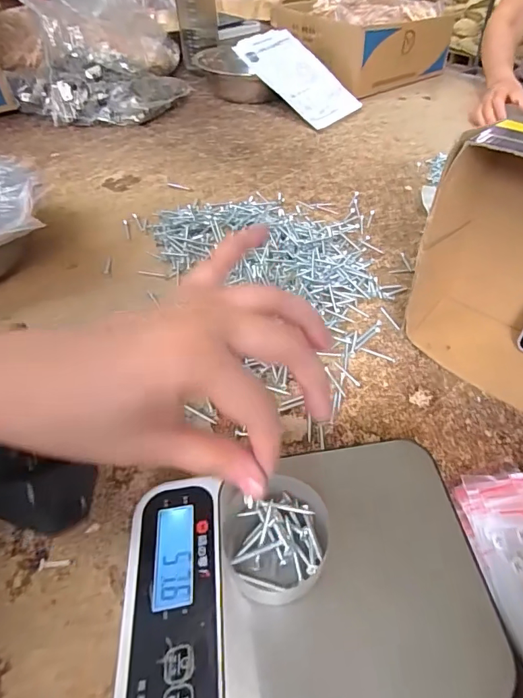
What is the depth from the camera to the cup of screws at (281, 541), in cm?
24.2
